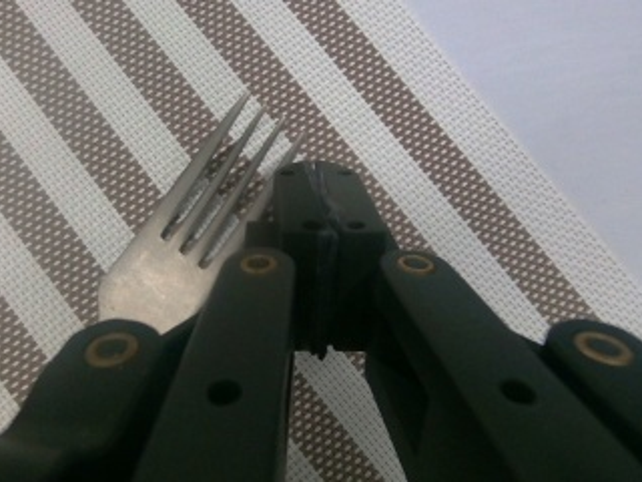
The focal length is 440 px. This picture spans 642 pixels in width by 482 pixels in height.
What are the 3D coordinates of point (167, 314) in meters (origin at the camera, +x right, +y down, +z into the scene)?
(-0.037, 0.018, 0.102)

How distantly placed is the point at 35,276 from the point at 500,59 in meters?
0.13

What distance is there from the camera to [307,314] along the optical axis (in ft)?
0.29

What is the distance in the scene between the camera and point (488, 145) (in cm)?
12.1

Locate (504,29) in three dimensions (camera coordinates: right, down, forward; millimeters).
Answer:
(51, -59, 126)

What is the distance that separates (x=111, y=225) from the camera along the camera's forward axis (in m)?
0.10

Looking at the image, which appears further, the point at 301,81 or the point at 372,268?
the point at 301,81

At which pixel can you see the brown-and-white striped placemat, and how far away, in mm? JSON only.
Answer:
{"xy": [9, 151], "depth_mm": 101}

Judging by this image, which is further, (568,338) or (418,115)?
(418,115)

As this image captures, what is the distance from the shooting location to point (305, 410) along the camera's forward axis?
10.5 cm

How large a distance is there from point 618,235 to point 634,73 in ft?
0.16

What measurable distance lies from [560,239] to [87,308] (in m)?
0.12

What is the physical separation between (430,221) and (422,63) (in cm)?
4.4

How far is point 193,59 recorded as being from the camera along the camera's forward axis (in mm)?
111

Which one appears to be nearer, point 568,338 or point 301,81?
point 568,338

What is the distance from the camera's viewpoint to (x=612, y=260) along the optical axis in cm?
12.3

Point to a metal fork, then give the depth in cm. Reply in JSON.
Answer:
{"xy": [181, 235], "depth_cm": 10.4}

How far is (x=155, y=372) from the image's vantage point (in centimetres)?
6.0

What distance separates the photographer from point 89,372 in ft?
0.18
